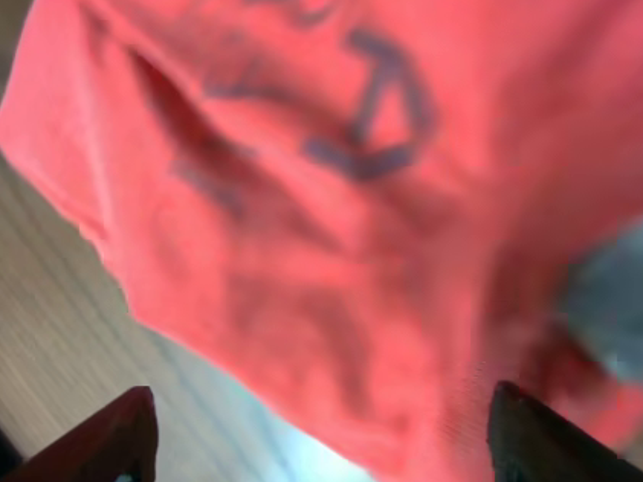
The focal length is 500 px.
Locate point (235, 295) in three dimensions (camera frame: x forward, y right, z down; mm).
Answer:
(197, -34, 22)

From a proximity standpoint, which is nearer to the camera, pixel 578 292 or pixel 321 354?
pixel 578 292

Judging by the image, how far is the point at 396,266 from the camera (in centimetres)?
16.7

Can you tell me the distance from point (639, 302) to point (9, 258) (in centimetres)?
27.9

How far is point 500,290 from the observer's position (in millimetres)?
153

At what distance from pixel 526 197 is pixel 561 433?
0.089 metres

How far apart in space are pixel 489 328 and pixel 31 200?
0.723ft

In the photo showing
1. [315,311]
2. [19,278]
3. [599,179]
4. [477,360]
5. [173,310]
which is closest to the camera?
[599,179]

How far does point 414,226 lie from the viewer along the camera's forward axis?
162mm

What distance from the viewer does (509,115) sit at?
0.145 metres

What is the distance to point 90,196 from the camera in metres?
0.224

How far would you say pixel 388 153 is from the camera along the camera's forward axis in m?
0.162

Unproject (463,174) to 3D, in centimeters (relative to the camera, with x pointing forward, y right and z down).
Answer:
(15.3, 4.4, -2.0)

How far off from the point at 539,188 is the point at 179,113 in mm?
135

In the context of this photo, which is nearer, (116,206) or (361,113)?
(361,113)

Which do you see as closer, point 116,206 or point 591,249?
point 591,249

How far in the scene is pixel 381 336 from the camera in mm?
173

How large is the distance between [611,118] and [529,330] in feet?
0.213

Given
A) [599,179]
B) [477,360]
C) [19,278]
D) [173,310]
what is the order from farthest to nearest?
[19,278]
[173,310]
[477,360]
[599,179]

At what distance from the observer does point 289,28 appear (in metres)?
0.170

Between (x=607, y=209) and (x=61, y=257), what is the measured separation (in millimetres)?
230

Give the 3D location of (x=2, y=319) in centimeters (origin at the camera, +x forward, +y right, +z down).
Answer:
(26.8, -17.4, 4.3)

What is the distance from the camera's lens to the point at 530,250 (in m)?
0.148
